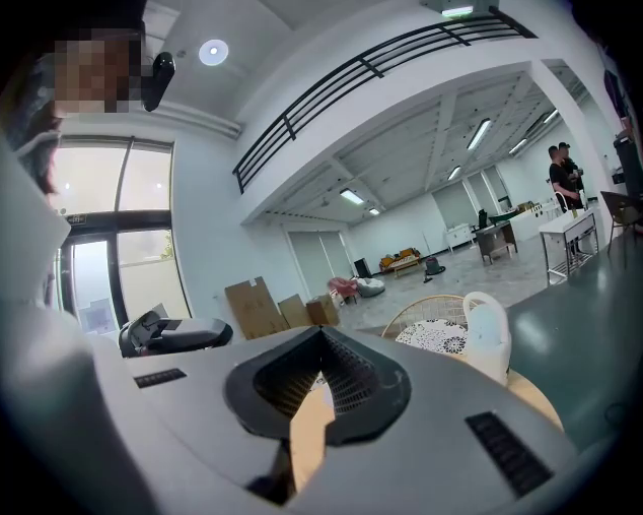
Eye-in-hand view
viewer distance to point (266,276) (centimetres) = 279
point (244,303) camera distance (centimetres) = 206
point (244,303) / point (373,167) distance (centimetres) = 321
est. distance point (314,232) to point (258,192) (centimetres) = 259
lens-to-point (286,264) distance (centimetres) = 331
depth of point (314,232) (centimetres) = 469
